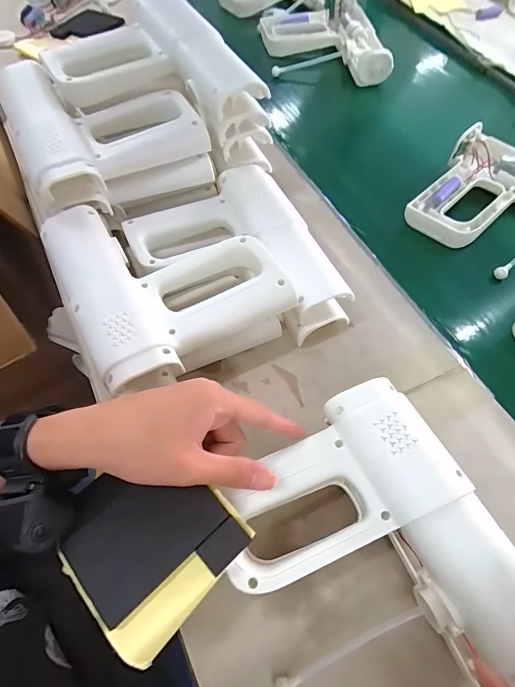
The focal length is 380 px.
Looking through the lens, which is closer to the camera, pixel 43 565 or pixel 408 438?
pixel 408 438

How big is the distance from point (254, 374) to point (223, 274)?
0.11m

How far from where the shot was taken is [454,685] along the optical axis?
0.27 metres

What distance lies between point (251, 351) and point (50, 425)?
0.661 feet

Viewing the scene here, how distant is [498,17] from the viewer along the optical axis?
0.70 m

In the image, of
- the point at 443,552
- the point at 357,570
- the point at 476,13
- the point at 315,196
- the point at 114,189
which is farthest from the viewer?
the point at 476,13

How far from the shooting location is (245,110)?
399mm

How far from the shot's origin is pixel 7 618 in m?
0.33

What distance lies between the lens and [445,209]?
1.540 ft

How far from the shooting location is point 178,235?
0.43 metres

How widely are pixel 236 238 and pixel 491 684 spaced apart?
37.0 centimetres

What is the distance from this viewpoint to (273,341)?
40.7 cm

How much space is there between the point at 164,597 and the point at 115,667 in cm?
17.6

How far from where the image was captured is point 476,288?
456 mm

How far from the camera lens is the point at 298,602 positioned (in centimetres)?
30.0

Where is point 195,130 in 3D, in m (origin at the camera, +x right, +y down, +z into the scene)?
(-0.064, -0.221, 0.408)

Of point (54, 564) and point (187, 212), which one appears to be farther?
point (187, 212)

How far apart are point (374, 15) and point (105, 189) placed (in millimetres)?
763

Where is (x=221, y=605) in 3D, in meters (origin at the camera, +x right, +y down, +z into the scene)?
(-0.029, 0.210, 0.303)

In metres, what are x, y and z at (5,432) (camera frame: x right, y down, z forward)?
(-0.165, 0.059, 0.257)

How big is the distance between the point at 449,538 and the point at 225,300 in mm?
245

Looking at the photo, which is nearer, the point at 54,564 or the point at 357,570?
the point at 357,570

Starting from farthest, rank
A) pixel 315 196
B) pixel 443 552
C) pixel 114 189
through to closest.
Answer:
pixel 315 196 > pixel 114 189 > pixel 443 552
